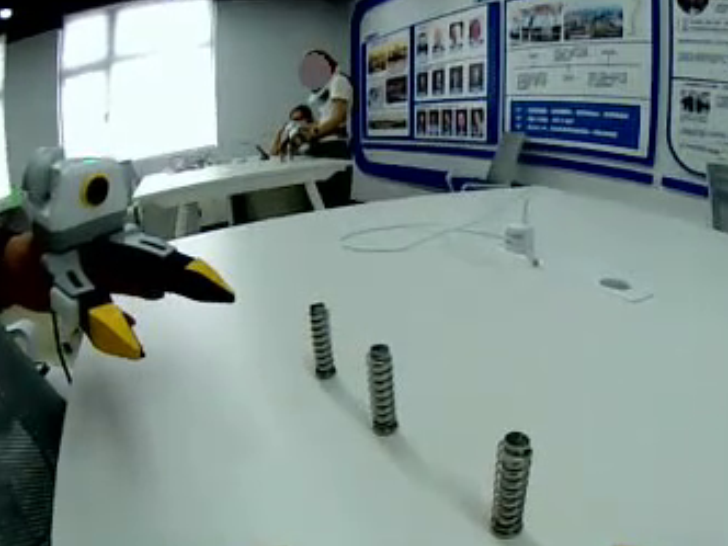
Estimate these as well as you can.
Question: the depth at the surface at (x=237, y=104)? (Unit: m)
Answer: 4.51

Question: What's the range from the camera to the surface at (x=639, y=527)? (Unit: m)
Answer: 0.18

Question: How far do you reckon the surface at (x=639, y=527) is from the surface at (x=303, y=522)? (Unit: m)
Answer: 0.17

